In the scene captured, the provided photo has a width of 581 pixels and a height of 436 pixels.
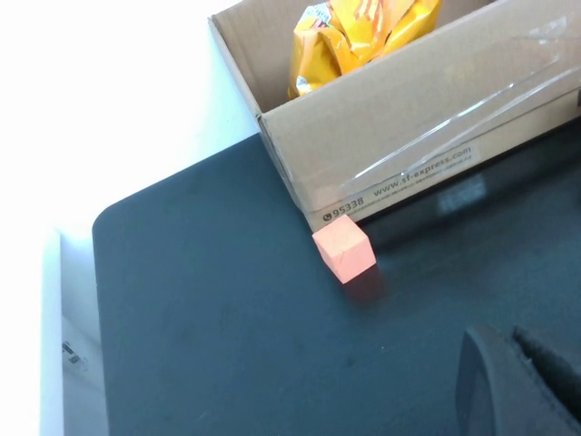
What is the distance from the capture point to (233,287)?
0.518 metres

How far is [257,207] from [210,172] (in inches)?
4.11

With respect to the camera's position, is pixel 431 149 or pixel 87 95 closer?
pixel 431 149

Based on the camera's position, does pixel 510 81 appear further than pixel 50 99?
No

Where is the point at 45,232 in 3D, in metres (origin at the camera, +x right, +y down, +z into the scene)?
(-0.280, 0.008, 0.644)

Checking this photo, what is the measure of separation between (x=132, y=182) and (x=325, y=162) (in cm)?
30.7

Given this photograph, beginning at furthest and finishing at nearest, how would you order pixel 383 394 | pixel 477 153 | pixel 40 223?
pixel 40 223
pixel 477 153
pixel 383 394

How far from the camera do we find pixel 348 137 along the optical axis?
0.437 meters

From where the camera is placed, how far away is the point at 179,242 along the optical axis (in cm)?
59.0

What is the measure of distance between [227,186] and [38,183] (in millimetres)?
214

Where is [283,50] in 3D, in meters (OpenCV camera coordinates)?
(-0.003, -0.186, 0.583)

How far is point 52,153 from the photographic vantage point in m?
0.612

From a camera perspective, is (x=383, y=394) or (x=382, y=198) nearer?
(x=383, y=394)

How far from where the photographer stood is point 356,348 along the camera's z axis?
430mm

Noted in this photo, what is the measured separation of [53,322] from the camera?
574 millimetres

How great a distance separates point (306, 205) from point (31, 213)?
36.1 cm

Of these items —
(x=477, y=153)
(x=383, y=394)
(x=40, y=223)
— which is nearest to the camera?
(x=383, y=394)

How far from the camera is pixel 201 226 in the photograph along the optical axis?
1.947ft

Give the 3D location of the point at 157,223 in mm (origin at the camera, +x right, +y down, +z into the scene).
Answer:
(-147, -3, 624)

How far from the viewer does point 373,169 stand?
1.536 ft

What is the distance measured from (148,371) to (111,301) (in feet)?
0.361

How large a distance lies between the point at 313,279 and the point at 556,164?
23.4cm

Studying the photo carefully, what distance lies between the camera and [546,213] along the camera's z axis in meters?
0.452
